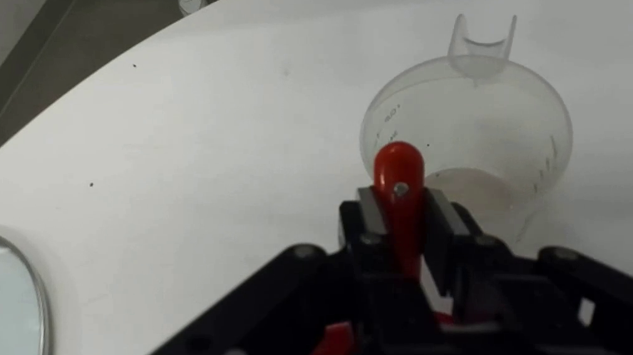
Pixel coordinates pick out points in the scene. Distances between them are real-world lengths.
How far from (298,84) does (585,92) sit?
19.1 cm

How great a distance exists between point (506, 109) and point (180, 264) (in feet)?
0.700

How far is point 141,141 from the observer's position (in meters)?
0.357

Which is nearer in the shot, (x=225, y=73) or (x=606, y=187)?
(x=606, y=187)

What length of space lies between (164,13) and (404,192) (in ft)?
5.719

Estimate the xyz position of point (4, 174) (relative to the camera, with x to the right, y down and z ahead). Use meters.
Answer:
(-0.256, -0.002, 0.375)

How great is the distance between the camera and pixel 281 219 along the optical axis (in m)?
0.295

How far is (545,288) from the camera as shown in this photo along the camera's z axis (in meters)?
0.103

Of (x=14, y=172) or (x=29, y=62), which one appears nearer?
(x=14, y=172)

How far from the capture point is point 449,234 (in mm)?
134

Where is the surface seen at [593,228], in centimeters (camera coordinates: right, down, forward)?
(14.5, 2.7, 24.2)

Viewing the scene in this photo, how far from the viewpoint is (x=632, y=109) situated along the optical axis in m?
0.268

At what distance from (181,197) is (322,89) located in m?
0.128

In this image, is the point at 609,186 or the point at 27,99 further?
the point at 27,99

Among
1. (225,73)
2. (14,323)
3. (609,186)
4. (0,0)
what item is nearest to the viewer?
(609,186)

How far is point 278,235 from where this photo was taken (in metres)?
0.290

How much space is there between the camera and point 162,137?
1.161 feet

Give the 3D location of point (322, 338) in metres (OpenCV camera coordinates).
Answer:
(0.002, 0.044, 0.125)

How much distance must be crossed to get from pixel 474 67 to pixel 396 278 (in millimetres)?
123

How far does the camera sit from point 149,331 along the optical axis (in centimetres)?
27.7

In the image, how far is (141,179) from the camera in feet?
1.108

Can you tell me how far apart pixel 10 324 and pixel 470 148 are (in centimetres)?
29.9

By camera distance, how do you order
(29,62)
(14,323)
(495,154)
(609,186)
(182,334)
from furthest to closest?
1. (29,62)
2. (14,323)
3. (609,186)
4. (495,154)
5. (182,334)
